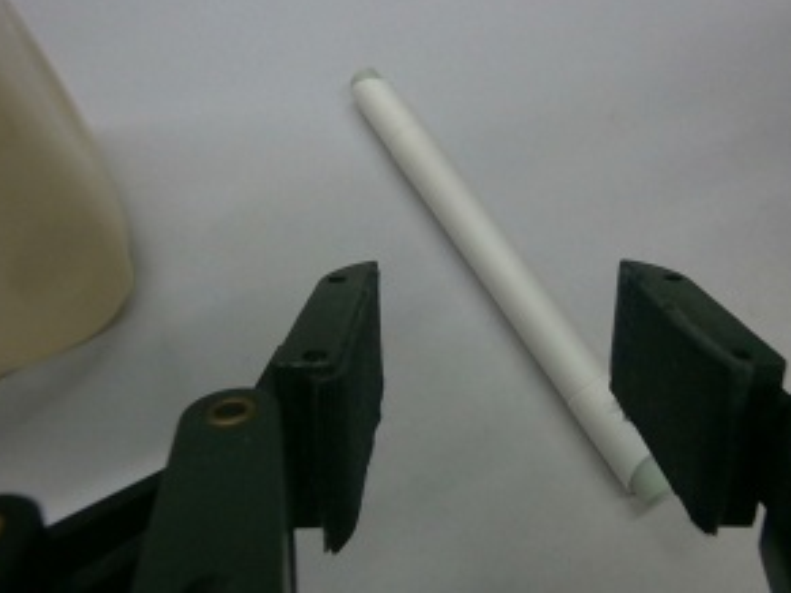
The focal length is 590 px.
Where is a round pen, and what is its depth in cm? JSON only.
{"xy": [501, 267], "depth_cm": 15.8}
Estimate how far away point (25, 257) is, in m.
0.114
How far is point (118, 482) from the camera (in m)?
0.136
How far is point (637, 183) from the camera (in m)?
0.189
